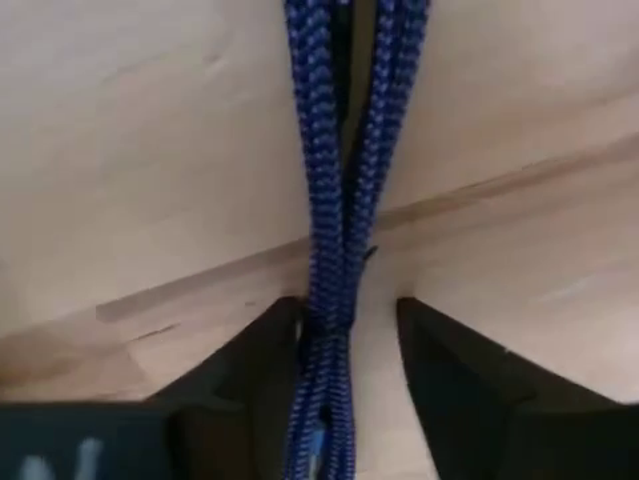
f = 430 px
* **the surface at (8,271) depth from viewpoint:** 3.7 inches
* **the surface at (449,308) depth estimate:** 3.7 inches
* **the surface at (214,339) / the surface at (148,59) distance:** 2.4 inches
* **the surface at (336,52)-the surface at (214,339) closer to camera:** the surface at (336,52)
* **distance from the surface at (7,31) to the surface at (8,271):** 2.0 inches
* **camera-to-surface at (148,59) distance:** 2.8 inches
* **the surface at (349,240) distance to camera:** 3.3 inches
* **the surface at (7,31) distance to camera:** 2.8 inches
